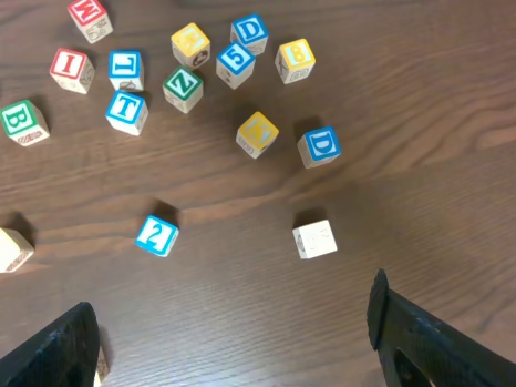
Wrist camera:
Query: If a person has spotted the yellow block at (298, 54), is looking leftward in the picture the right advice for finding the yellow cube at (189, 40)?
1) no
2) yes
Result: 2
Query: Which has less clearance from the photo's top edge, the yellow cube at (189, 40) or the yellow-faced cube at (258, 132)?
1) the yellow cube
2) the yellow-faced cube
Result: 1
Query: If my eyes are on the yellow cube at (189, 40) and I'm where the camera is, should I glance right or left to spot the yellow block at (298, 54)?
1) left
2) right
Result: 2
